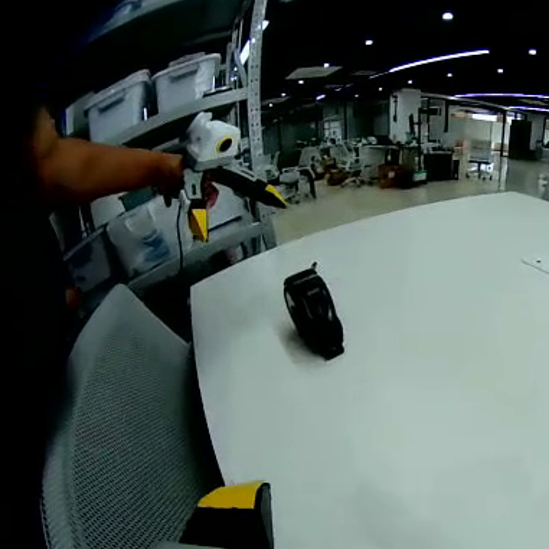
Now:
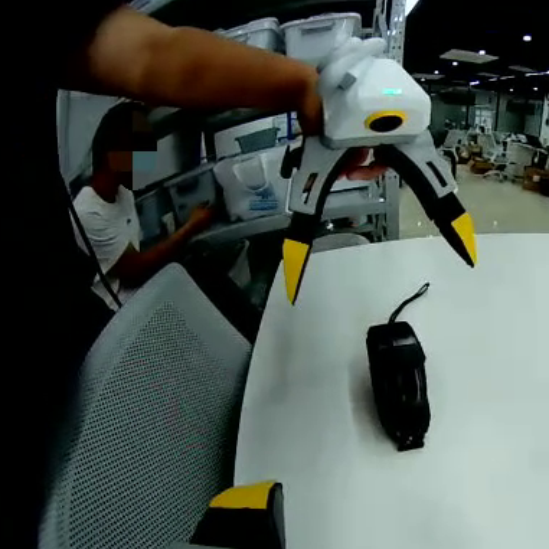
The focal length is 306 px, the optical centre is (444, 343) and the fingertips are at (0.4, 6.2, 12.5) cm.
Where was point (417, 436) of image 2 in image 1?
[338, 346]
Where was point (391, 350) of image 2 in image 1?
[301, 284]
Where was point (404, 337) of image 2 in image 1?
[308, 276]
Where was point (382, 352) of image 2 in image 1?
[296, 286]
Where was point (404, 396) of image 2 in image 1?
[319, 312]
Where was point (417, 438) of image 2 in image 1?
[338, 347]
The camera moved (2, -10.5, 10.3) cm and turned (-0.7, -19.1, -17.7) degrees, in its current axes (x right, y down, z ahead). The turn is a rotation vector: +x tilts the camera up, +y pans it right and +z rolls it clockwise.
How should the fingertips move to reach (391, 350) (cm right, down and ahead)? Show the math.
Match in image 1: (301, 284)
Lens distortion: too large to triangulate
Depth by eye ≈ 23.7 cm
Right of the camera = (x - centre x) · depth / focal length = (391 - 444) · 23.7 / 306 = -4.1 cm
Down from the camera = (y - centre y) · depth / focal length = (350 - 343) · 23.7 / 306 = 0.5 cm
Offset = (right, down, depth) - fingertips = (-4.1, 0.5, 23.7) - (0.4, 6.2, 12.5) = (-4.5, -5.7, 11.2) cm
Between the fingers? no
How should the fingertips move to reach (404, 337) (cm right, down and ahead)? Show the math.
Match in image 1: (308, 276)
Lens distortion: too large to triangulate
Depth by eye ≈ 24.6 cm
Right of the camera = (x - centre x) · depth / focal length = (404 - 444) · 24.6 / 306 = -3.2 cm
Down from the camera = (y - centre y) · depth / focal length = (337 - 343) · 24.6 / 306 = -0.5 cm
Offset = (right, down, depth) - fingertips = (-3.2, -0.5, 24.6) - (0.4, 6.2, 12.5) = (-3.6, -6.7, 12.1) cm
Between the fingers? no
